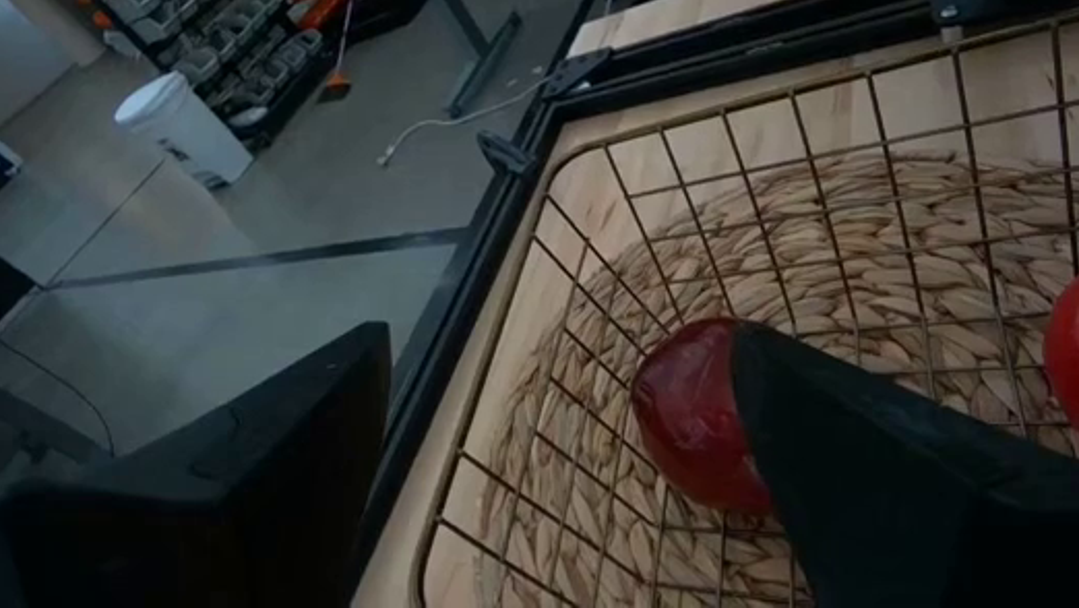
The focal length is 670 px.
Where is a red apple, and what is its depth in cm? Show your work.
Position in the image: (685, 408)
Edges: (677, 331), (712, 508)
Apparent span = √((712 - 677)² + (508 - 331)²) = 180 px
Physical span ≈ 7.1 cm
Distance from the camera = focal length × physical span / apparent span = 670 × 7.1 / 180 = 26.4 cm
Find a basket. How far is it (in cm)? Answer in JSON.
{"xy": [860, 211], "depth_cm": 37.4}
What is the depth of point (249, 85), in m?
3.735
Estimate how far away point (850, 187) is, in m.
0.389
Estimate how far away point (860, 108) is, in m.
0.442
